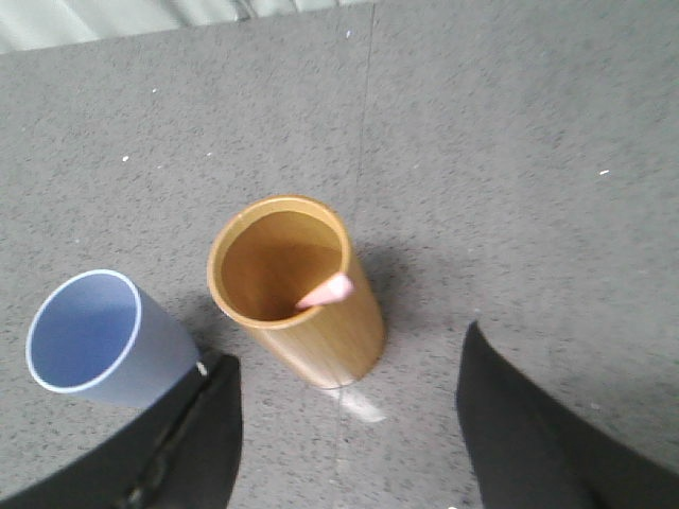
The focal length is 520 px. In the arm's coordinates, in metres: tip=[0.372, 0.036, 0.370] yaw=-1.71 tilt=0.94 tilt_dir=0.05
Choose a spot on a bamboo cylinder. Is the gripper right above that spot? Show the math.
Bamboo cylinder: pixel (286, 243)
Going straight down, the gripper lands at: (455, 505)
Offset right in the picture ≈ -0.080 m
Offset up in the picture ≈ 0.143 m
Picture right, in the arm's axes = (cos(yaw), sin(yaw)) = (cos(-1.71), sin(-1.71)) = (-0.139, -0.990)
Picture up, in the arm's axes = (-sin(yaw), cos(yaw)) = (0.990, -0.139)
Move = offset right × picture right + offset up × picture up = -0.080 × (-0.139, -0.990) + 0.143 × (0.990, -0.139) = (0.153, 0.059) m
Target = tip + move = (0.372, 0.036) + (0.153, 0.059) = (0.525, 0.095) m
Distance to move = √(0.153² + 0.059²) = 0.164 m
Lined up (within 0.02 m)? 0.164 ≥ 0.02, so no
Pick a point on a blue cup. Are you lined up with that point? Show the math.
Blue cup: pixel (102, 344)
Going straight down, the gripper lands at: (455, 505)
Offset right in the picture ≈ -0.232 m
Offset up in the picture ≈ 0.106 m
Picture right, in the arm's axes = (cos(yaw), sin(yaw)) = (cos(-1.71), sin(-1.71)) = (-0.139, -0.990)
Picture up, in the arm's axes = (-sin(yaw), cos(yaw)) = (0.990, -0.139)
Move = offset right × picture right + offset up × picture up = -0.232 × (-0.139, -0.990) + 0.106 × (0.990, -0.139) = (0.137, 0.215) m
Target = tip + move = (0.372, 0.036) + (0.137, 0.215) = (0.509, 0.251) m
Distance to move = √(0.137² + 0.215²) = 0.255 m
Lined up (within 0.02 m)? 0.255 ≥ 0.02, so no
